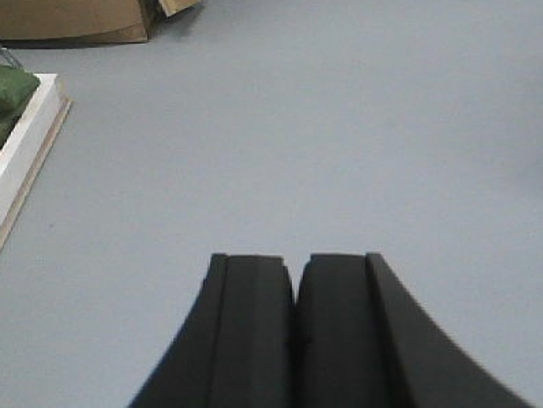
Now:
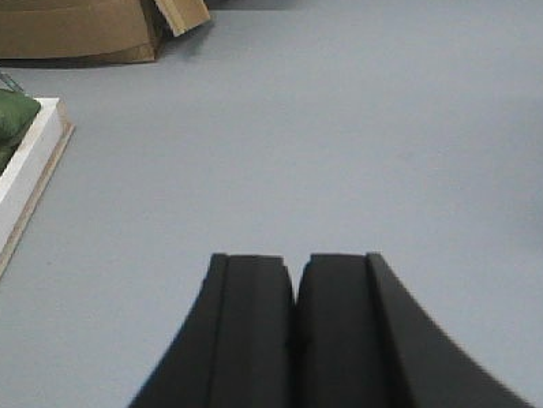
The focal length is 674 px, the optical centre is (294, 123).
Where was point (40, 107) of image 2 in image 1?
[39, 82]
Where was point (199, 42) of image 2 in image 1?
[190, 23]
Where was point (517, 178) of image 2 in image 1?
[494, 141]
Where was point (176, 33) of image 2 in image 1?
[168, 13]
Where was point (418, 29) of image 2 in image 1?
[401, 8]
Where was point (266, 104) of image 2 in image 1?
[256, 79]
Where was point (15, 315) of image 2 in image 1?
[22, 272]
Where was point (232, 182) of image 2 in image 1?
[225, 150]
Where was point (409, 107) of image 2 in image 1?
[393, 79]
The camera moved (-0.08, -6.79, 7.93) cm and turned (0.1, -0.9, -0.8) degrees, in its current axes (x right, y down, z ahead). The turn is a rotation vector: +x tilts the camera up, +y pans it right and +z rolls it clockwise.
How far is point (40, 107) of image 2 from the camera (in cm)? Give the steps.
Match in image 1: (39, 82)
Lens distortion: small
Corrected for the turn = (39, 82) rotated by (-0.1, 0.9, 0.8) degrees = (52, 80)
Shift in y = 80 − 107 = -27 px
Pixels from centre = 80 − 123 = -43 px
Depth = (focal length × move down − pixels from centre × move ahead) ÷ shift = (674 × (-6.79) − (-43) × 7.93) ÷ (-27) = (-4576.46 − (-340.99)) ÷ (-27) = -4235.47 ÷ (-27) = 156.9 cm
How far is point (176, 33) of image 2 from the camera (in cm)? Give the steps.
Match in image 1: (168, 13)
Lens distortion: small
Corrected for the turn = (168, 13) rotated by (-0.1, 0.9, 0.8) degrees = (180, 13)
Shift in y = 13 − 33 = -20 px
Pixels from centre = 13 − 123 = -110 px
Depth = (focal length × move down − pixels from centre × move ahead) ÷ shift = (674 × (-6.79) − (-110) × 7.93) ÷ (-20) = (-4576.46 − (-872.3)) ÷ (-20) = -3704.16 ÷ (-20) = 185.2 cm
